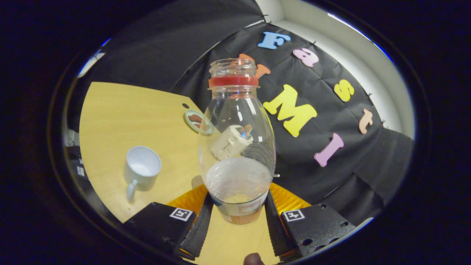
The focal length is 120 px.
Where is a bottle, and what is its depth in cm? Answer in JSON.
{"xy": [236, 138], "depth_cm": 7.3}
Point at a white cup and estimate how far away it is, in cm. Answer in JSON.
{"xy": [141, 175], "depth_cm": 16.6}
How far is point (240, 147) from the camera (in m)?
0.07
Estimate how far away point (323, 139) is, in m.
0.74
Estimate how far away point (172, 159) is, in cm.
36.3
